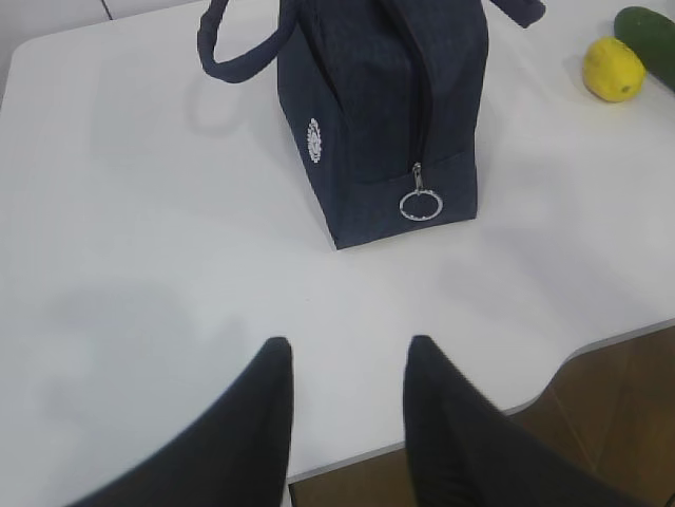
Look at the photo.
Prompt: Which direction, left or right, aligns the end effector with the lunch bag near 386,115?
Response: Pretty sure it's right.

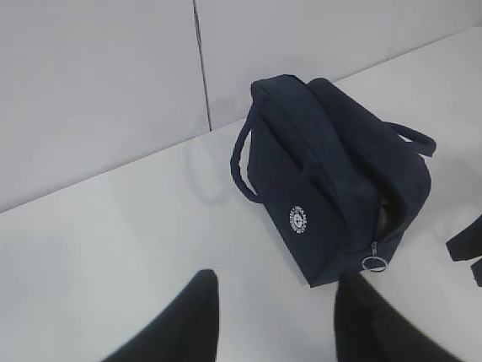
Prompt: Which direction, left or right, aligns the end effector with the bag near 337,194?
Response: Pretty sure it's right.

